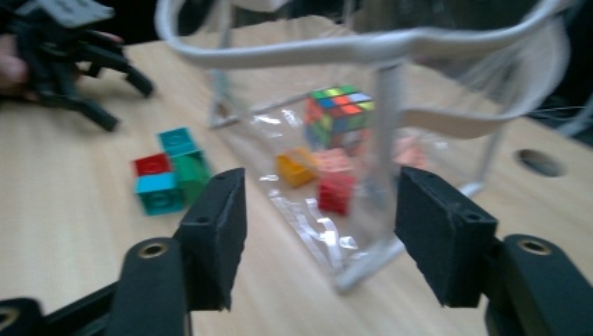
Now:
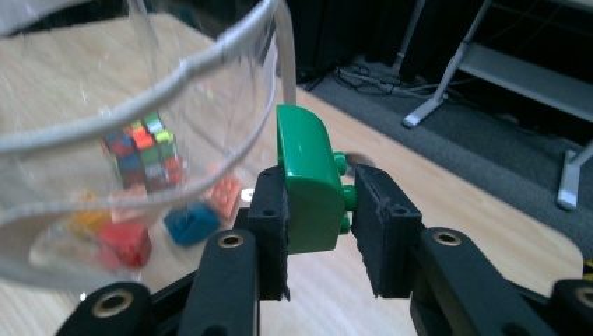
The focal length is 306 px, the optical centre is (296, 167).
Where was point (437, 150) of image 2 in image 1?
hidden
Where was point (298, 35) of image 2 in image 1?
hidden
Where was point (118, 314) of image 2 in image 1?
on the gripper
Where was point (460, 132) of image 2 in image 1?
out of view
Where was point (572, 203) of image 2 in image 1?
out of view
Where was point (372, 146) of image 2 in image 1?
[553, 146]
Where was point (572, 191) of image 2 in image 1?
out of view
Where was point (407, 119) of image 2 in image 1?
hidden
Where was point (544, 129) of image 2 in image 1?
out of view
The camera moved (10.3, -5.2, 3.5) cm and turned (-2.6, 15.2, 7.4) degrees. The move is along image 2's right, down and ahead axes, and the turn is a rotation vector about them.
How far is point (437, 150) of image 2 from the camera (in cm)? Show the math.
Match in image 1: hidden, so can't triangulate
Depth by eye ≈ 150.7 cm
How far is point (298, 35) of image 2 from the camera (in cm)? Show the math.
Match in image 1: hidden, so can't triangulate
Depth by eye ≈ 158.6 cm
